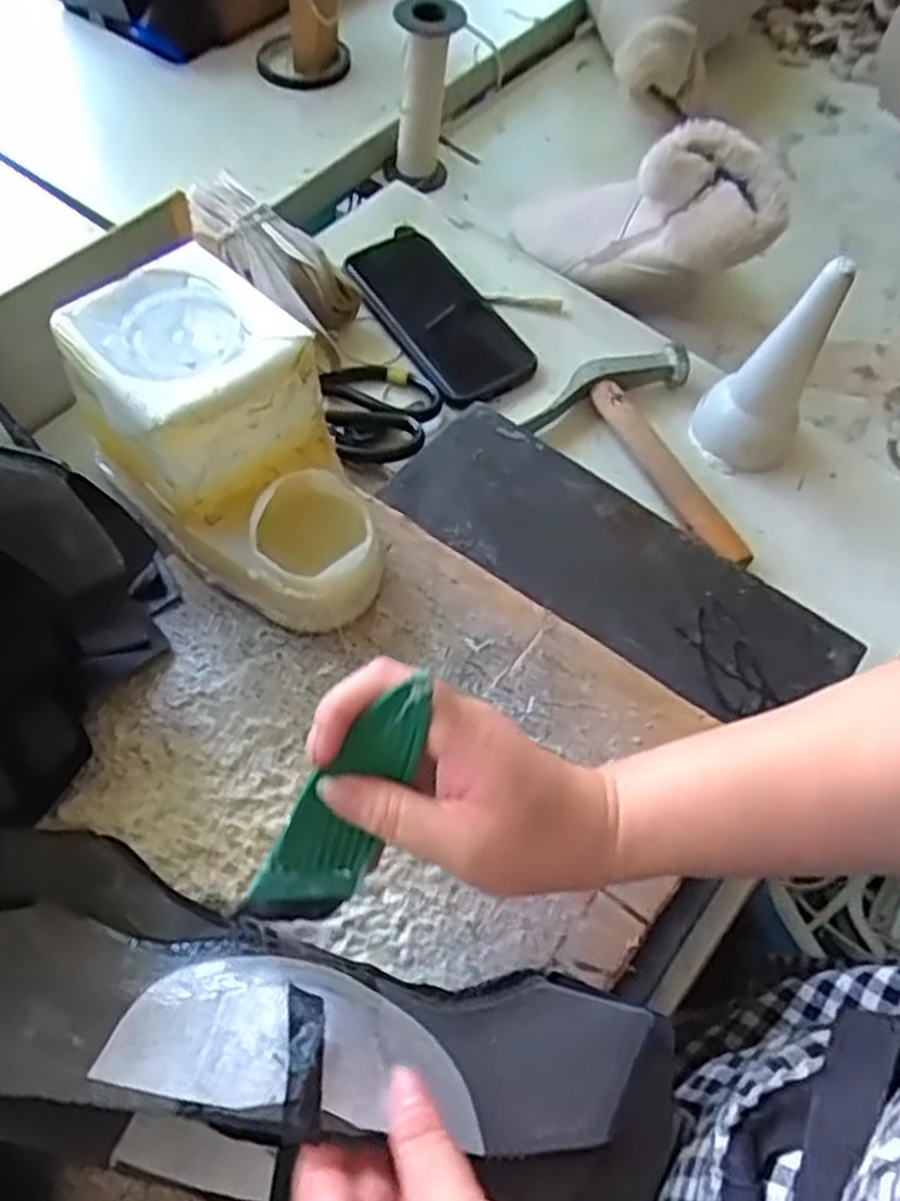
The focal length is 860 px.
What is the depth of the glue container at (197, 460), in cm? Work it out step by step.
Opposite edges: (155, 258), (303, 633)
True size ~ 23.2 cm
Size in the image = sqrt((303 - 155)**2 + (633 - 258)**2) = 403 px
Depth = focal length * true size / size in the image = 860 * 23.2 / 403 = 49.5 cm
